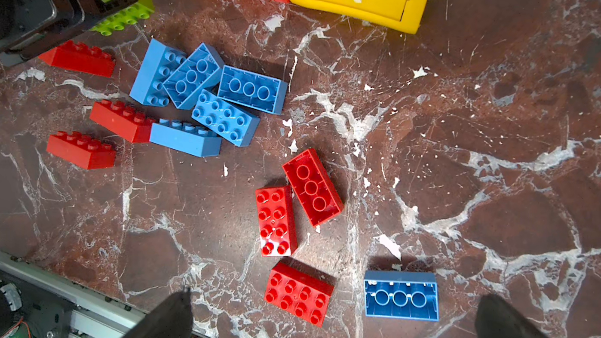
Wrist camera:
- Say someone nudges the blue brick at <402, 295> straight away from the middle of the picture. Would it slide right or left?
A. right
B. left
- A. right
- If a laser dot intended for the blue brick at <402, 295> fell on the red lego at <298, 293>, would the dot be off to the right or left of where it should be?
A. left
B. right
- A. left
